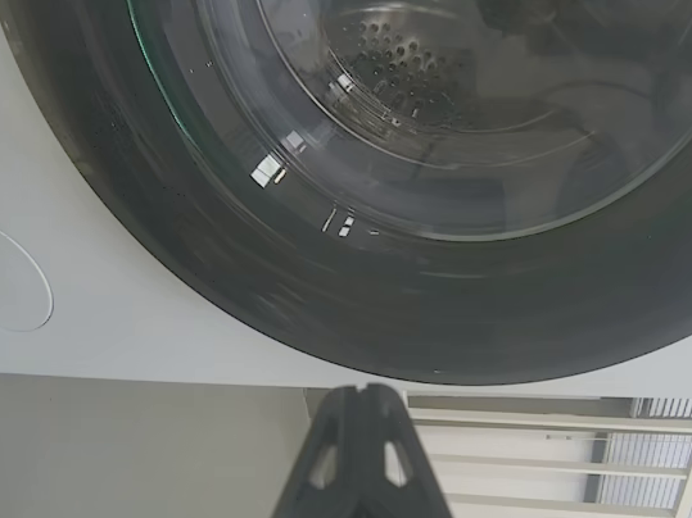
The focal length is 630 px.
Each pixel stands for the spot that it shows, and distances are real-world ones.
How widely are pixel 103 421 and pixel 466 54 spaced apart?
2.067 feet

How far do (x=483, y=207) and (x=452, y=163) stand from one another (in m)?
0.034

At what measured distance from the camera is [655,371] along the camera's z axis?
1.409 feet

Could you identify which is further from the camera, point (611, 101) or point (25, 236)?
point (25, 236)

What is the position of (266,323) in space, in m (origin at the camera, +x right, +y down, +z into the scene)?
(-0.050, 0.042, 0.402)

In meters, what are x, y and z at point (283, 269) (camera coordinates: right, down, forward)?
(-0.038, 0.008, 0.389)

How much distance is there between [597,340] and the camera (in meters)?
0.370

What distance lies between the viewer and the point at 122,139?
354mm

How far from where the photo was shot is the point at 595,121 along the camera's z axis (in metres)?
0.355

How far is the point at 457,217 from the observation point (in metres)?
0.385

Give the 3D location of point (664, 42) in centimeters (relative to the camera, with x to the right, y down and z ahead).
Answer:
(16.8, -11.4, 32.7)

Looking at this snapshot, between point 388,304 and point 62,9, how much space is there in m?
0.236

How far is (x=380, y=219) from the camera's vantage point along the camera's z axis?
0.390 meters

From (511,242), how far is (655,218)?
80 mm

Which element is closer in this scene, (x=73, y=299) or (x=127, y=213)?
(x=127, y=213)

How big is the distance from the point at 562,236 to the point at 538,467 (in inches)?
54.62

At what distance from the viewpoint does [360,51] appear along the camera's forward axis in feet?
1.232

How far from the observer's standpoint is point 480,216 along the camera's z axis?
38.1 centimetres

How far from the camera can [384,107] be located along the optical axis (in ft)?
1.270

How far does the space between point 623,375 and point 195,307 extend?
314 mm
